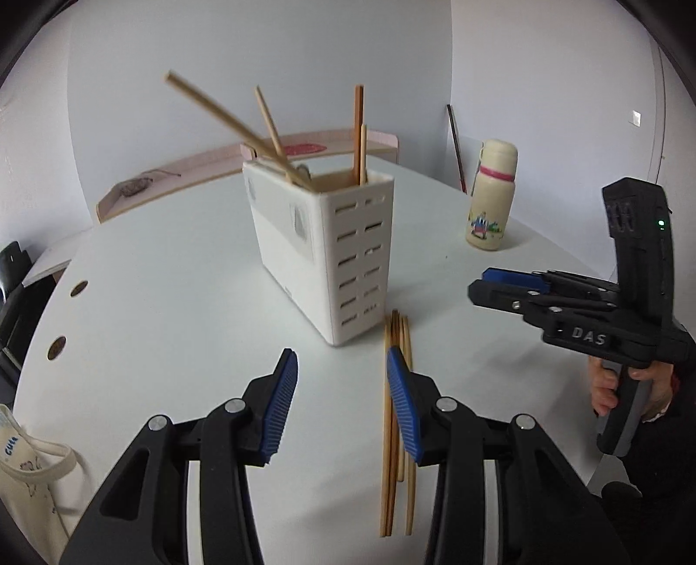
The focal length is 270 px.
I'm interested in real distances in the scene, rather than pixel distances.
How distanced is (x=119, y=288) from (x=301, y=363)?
1.323 feet

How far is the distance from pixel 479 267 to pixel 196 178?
117.5 cm

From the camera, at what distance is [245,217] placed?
56.3 centimetres

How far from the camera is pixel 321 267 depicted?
0.22 metres

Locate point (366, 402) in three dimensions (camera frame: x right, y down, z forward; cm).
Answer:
(2.0, 10.4, 23.5)

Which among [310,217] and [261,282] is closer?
[310,217]

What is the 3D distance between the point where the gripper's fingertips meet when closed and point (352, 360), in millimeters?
149

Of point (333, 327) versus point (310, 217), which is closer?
point (310, 217)

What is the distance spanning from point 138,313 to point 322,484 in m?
0.36

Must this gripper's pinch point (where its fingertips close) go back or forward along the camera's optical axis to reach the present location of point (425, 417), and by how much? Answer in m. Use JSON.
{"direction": "back", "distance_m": 0.056}

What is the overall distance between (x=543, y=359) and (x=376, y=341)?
0.22 meters

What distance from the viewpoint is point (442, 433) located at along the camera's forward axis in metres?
0.07

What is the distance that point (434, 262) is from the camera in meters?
0.41

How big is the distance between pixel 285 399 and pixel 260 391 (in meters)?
0.01

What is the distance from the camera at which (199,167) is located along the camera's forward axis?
115.9cm

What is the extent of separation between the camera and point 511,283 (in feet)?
0.61

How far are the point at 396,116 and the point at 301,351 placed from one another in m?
1.90

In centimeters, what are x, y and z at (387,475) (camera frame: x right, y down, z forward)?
(3.4, 14.8, 17.7)

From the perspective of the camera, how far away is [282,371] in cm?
10.0

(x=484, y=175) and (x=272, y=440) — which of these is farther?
(x=484, y=175)

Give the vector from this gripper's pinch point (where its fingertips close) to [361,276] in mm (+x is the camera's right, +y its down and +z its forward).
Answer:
(15, -48, 111)

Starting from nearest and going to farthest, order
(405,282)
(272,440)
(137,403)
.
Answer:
(272,440), (137,403), (405,282)

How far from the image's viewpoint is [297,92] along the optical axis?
4.047 ft

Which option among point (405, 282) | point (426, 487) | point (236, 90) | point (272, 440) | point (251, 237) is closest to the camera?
point (272, 440)

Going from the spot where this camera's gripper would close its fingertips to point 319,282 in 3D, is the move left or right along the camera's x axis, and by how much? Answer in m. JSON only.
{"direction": "left", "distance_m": 0.023}

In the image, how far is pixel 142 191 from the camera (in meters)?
0.98

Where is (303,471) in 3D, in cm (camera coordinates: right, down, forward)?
(-3.4, 14.9, 18.3)
